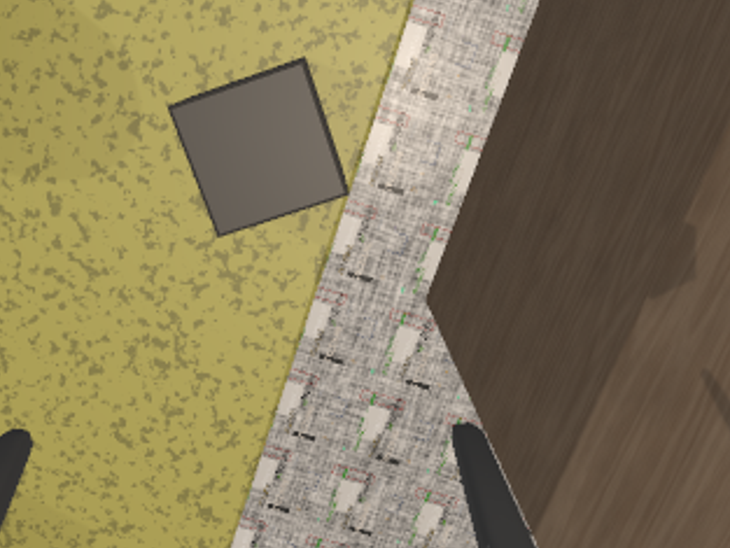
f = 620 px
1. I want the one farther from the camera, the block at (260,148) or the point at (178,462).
point at (178,462)
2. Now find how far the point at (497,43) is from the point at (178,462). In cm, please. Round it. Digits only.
101
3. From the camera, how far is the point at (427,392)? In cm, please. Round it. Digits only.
133
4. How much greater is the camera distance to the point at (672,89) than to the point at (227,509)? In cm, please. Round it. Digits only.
37
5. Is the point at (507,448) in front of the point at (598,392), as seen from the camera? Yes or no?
No.
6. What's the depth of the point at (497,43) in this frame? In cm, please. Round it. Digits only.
109
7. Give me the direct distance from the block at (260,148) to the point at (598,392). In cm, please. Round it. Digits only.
55
